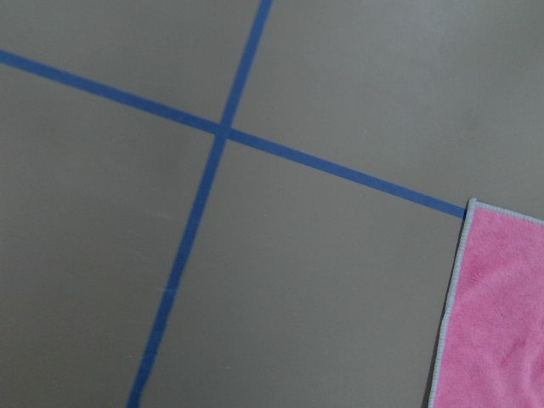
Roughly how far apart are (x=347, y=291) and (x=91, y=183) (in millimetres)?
233

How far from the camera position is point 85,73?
1.021 ft

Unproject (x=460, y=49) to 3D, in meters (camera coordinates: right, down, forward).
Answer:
(0.182, -0.151, 0.381)

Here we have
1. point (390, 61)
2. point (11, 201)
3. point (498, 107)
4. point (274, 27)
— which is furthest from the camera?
point (498, 107)

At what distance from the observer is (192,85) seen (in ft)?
1.07

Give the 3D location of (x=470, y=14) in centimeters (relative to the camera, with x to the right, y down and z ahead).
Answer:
(19.4, -18.7, 38.4)

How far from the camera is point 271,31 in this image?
1.123ft

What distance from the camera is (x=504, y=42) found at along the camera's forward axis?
392 millimetres

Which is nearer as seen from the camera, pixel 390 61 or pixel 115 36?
pixel 115 36

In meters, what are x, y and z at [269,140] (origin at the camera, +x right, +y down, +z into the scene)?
(-0.002, -0.056, 0.340)

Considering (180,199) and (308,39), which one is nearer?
(180,199)

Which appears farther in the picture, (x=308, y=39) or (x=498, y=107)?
(x=498, y=107)

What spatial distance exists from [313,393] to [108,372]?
0.17 m

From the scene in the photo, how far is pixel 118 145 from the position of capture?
12.39 inches

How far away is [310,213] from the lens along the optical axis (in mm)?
346

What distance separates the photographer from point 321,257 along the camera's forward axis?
1.140ft

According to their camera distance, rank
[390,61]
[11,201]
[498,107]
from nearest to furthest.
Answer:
[11,201]
[390,61]
[498,107]

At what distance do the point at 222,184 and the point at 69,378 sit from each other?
0.19m

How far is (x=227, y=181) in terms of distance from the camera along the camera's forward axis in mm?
332

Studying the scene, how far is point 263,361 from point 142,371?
0.10m

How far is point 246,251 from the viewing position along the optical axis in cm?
33.4

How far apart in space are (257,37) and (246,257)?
0.621 feet

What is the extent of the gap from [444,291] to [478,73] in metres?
0.21
